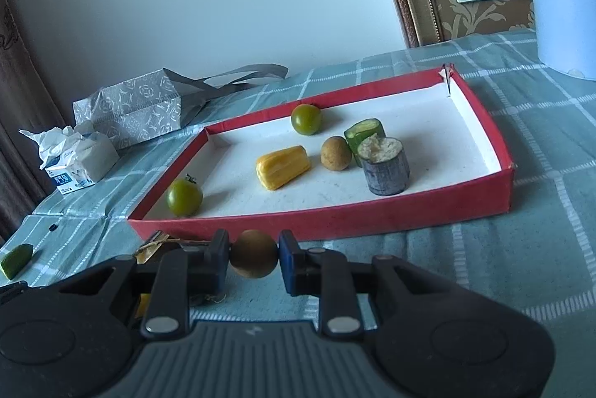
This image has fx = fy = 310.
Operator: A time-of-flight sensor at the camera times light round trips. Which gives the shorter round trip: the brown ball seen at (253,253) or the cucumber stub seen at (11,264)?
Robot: The brown ball.
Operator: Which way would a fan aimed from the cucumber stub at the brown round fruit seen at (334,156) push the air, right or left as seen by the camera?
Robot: Right.
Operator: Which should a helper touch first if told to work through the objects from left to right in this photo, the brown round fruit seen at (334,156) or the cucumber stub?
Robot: The cucumber stub.
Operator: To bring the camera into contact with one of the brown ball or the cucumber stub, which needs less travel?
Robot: The brown ball.
